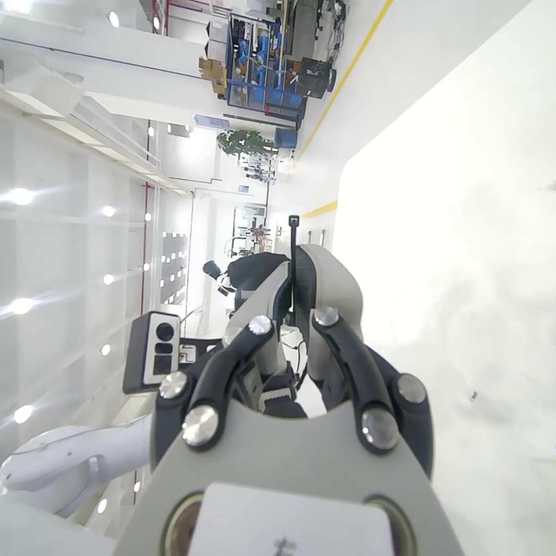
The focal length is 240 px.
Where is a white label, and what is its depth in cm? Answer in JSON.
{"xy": [240, 520], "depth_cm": 4.2}
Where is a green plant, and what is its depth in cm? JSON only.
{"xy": [233, 141], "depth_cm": 515.9}
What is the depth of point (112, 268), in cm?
551.1
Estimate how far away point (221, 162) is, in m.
6.679
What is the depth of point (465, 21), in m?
1.118
